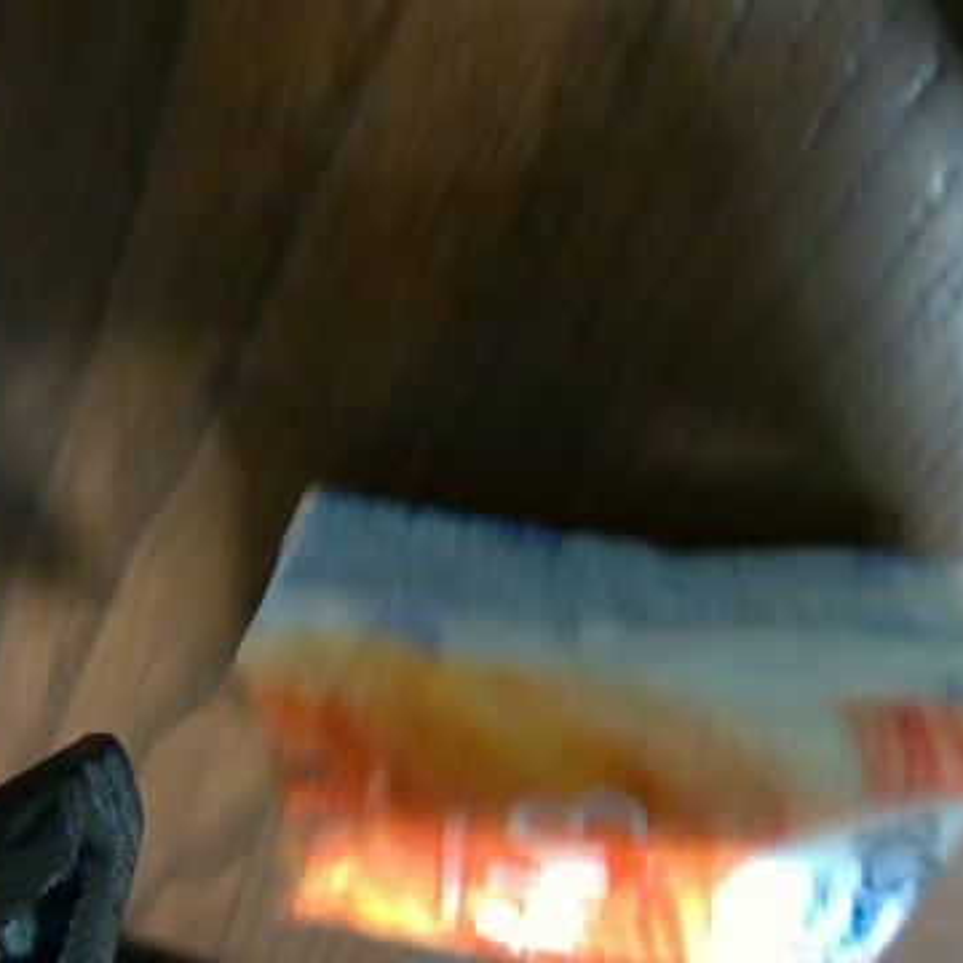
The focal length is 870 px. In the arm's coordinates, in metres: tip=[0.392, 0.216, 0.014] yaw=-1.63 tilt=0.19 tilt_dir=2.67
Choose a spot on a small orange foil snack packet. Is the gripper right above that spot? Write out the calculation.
Small orange foil snack packet: pixel (589, 699)
Spot straight below the gripper: (552, 796)
Error right in the image ≈ 0.003 m
Error up in the image ≈ 0.018 m
Image right, in the arm's axes = (cos(yaw), sin(yaw)) = (cos(-1.63), sin(-1.63)) = (-0.059, -0.998)
Image up, in the arm's axes = (-sin(yaw), cos(yaw)) = (0.998, -0.059)
Move = error right × image right + error up × image up = 0.003 × (-0.059, -0.998) + 0.018 × (0.998, -0.059) = (0.018, -0.004) m
New position = tip + move = (0.392, 0.216) + (0.018, -0.004) = (0.410, 0.212) m
Distance to move = √(0.018² + (-0.004)²) = 0.018 m
Lined up (within 0.02 m)? 0.018 < 0.02, so yes
